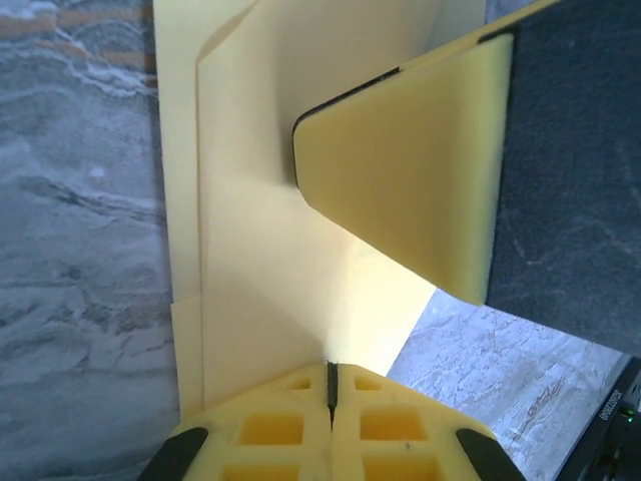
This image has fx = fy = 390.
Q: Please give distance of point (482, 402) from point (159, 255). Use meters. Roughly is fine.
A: 0.15 m
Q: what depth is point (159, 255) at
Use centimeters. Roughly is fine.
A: 6 cm
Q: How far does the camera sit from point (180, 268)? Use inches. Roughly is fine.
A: 3 in
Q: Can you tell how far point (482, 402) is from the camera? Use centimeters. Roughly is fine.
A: 16 cm
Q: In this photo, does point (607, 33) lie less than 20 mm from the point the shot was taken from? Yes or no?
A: no
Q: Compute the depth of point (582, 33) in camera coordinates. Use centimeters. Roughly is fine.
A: 4 cm
